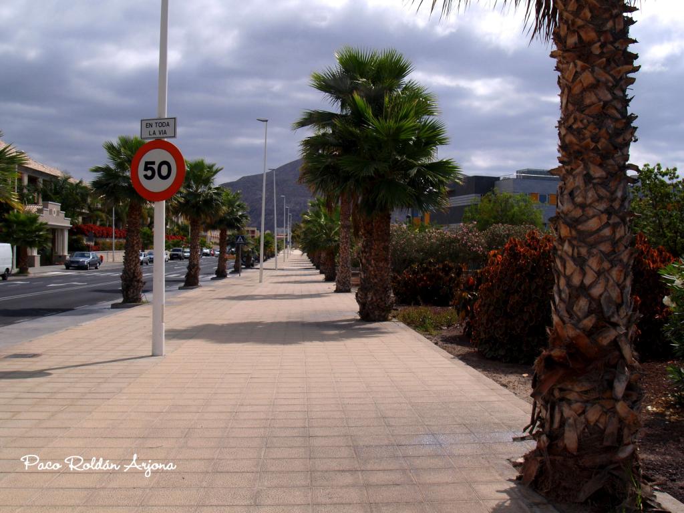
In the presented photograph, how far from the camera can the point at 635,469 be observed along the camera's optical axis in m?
3.85

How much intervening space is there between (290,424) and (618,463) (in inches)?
115

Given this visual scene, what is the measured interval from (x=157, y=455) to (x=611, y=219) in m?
3.71

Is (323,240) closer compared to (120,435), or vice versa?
(120,435)

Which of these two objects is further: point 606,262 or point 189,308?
point 189,308

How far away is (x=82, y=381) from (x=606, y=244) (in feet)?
20.1

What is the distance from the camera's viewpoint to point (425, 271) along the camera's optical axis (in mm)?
19547

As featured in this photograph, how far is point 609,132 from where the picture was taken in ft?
13.1

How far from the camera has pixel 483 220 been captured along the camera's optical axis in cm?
4722

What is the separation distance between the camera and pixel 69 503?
12.8 feet

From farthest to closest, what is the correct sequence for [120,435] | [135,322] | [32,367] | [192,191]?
[192,191] > [135,322] > [32,367] > [120,435]

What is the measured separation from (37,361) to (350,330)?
248 inches

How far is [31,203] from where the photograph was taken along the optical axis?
2453 inches

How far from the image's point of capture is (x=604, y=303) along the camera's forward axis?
3.89 metres

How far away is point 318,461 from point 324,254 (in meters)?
38.2

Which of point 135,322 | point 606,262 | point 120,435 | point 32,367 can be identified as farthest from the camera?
point 135,322

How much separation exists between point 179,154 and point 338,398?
4.29 meters

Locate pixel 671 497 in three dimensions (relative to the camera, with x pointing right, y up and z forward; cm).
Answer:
(212, -155, 400)

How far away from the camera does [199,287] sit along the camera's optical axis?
98.2 feet

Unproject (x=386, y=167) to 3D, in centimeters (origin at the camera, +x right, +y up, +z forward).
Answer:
(101, 202, 1417)

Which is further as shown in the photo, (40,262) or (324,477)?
(40,262)

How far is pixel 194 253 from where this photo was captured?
102ft

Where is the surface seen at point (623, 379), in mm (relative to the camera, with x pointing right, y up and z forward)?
(1731, -754, 3816)
